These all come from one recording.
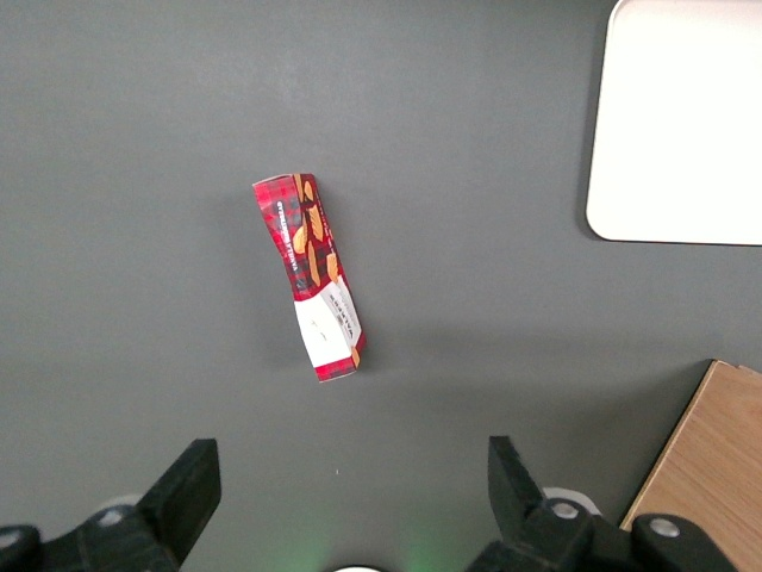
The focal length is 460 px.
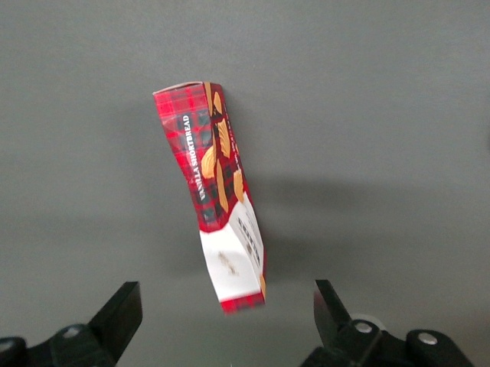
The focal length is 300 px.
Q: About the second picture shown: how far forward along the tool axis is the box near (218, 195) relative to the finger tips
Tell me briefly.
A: The box near (218, 195) is 10.5 centimeters ahead.
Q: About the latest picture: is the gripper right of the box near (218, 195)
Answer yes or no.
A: Yes.
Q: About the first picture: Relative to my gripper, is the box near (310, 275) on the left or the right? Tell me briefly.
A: Left, I think.
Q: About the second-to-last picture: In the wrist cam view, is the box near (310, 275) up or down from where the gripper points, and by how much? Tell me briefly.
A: 1.7 centimeters up.
